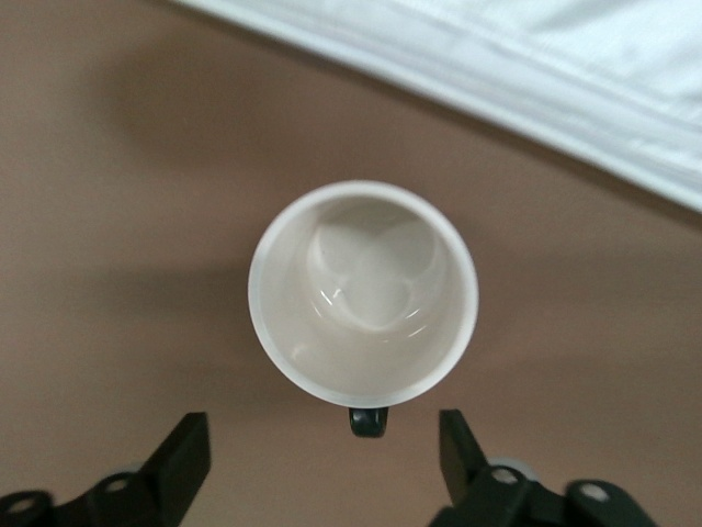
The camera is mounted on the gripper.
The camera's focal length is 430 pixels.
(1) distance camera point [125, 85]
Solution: The depth is 10.0 inches.
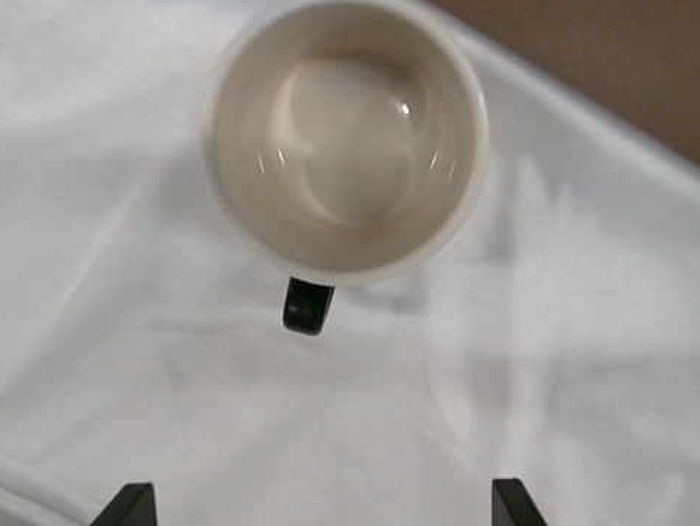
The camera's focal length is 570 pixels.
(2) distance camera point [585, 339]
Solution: The depth is 11.3 inches.
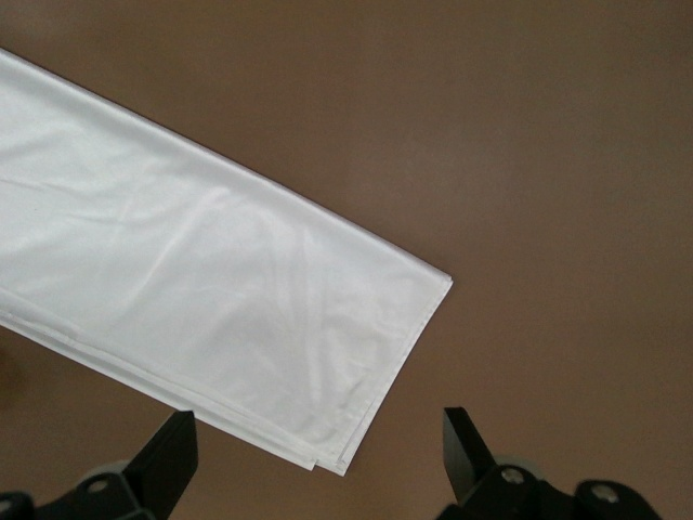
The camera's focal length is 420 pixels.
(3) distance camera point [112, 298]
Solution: The depth is 23.7 inches.
